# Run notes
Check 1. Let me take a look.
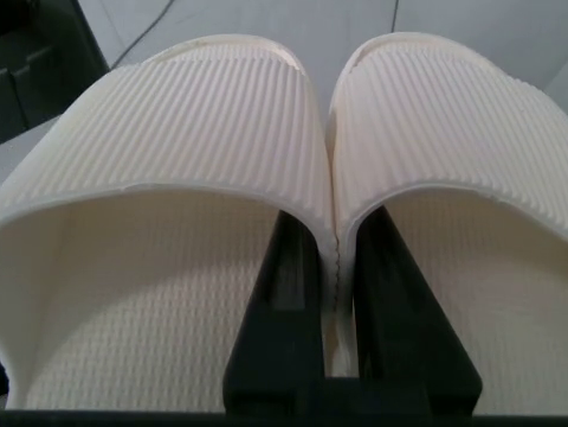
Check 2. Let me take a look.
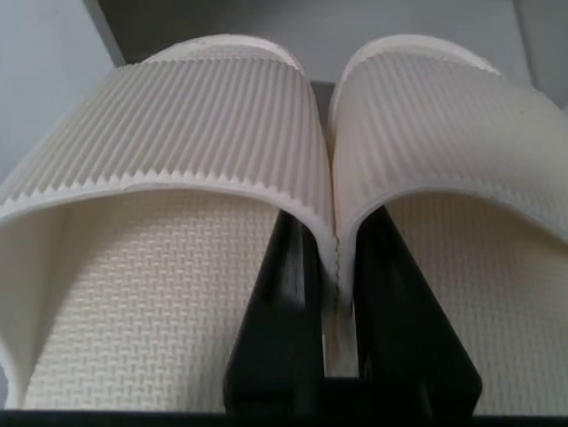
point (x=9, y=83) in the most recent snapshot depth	23.3 centimetres
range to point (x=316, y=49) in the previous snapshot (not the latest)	82.3 centimetres
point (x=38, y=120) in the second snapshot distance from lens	25.9 centimetres
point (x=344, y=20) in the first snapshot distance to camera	82.5 centimetres
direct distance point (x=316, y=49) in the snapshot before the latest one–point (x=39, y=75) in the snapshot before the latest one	57.3 centimetres
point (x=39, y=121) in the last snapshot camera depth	26.0 centimetres
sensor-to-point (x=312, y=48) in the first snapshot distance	82.7 centimetres
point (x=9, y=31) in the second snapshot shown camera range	20.1 centimetres
